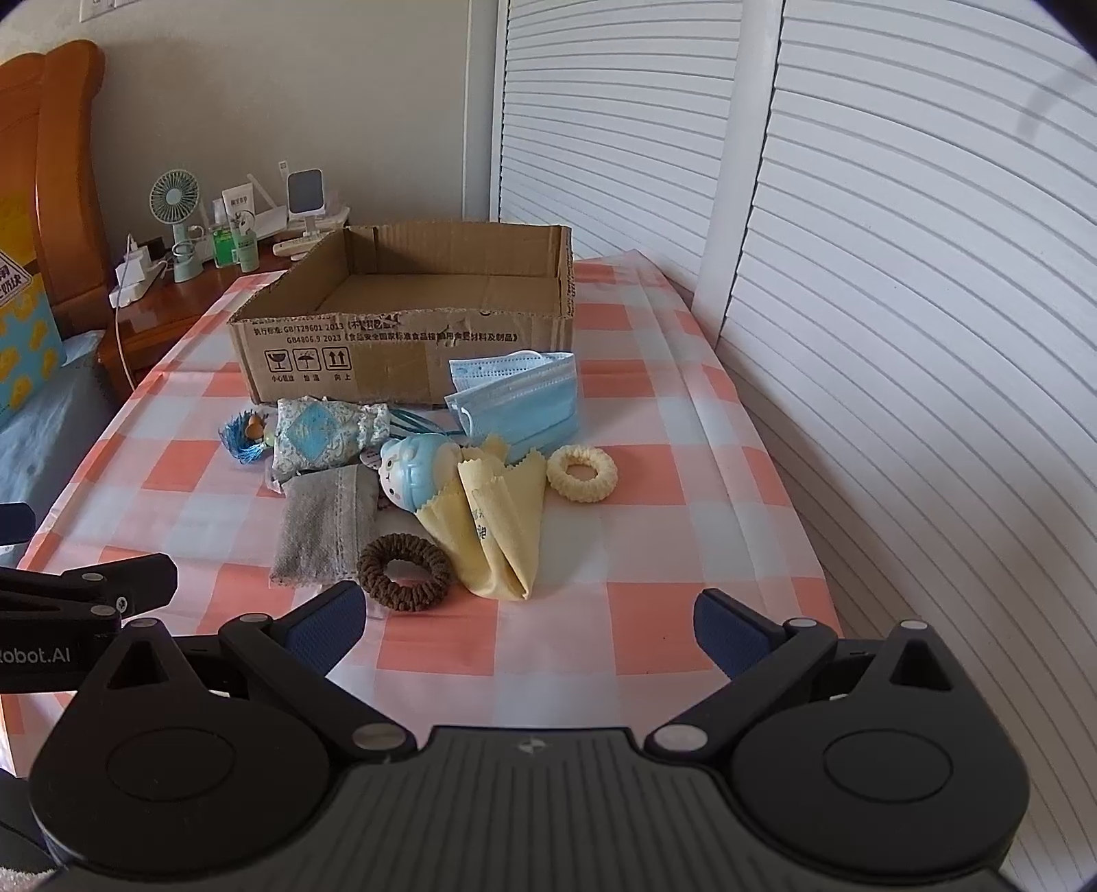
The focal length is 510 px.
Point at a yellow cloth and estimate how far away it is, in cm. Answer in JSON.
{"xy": [485, 515], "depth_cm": 25.3}
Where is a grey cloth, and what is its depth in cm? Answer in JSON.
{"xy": [329, 521], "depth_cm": 26.8}
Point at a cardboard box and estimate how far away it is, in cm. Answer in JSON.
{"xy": [371, 317], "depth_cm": 31.8}
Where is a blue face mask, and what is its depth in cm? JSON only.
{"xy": [523, 398], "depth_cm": 31.7}
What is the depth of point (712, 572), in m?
0.267
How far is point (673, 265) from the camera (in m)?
0.595
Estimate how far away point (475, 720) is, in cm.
20.4
